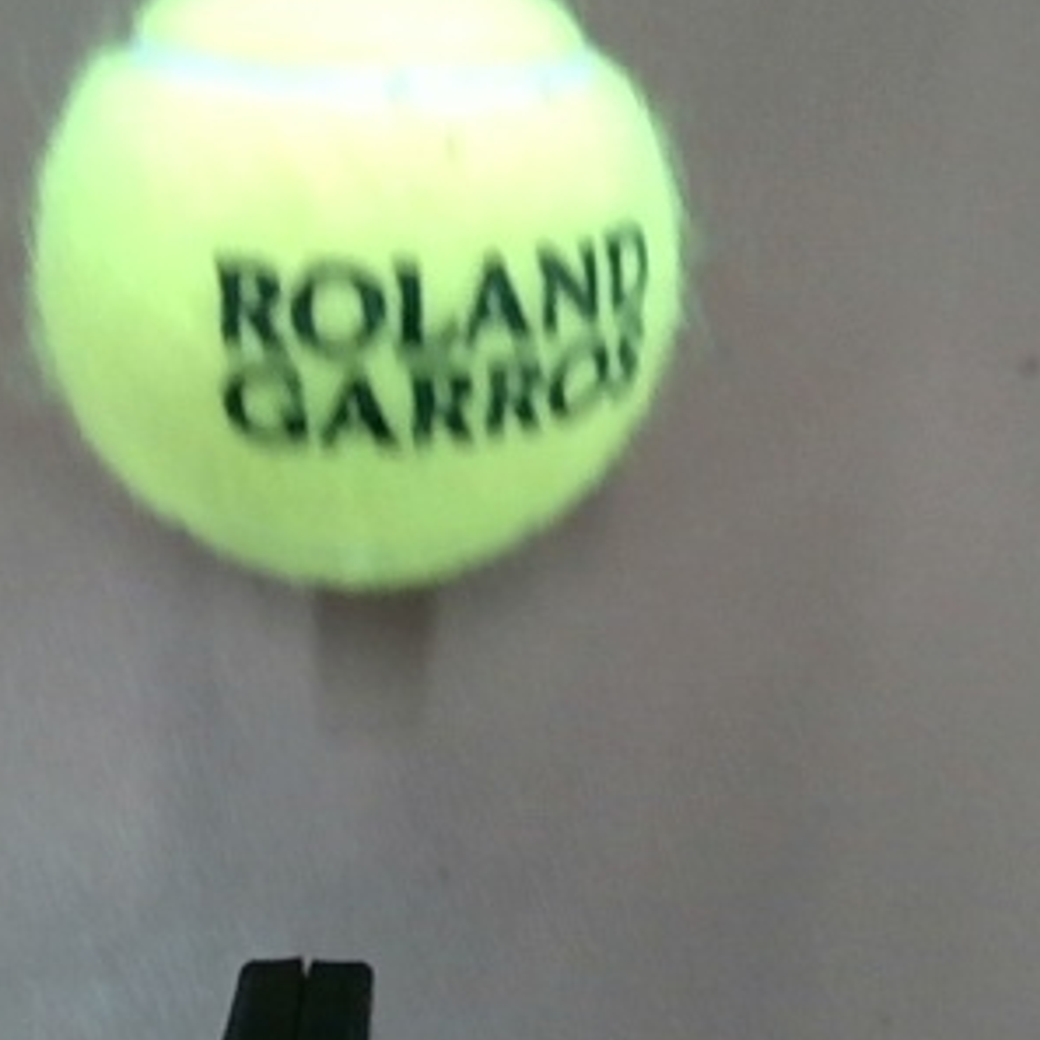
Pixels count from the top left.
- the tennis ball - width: 6.8 centimeters.
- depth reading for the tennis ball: 12.5 centimeters.
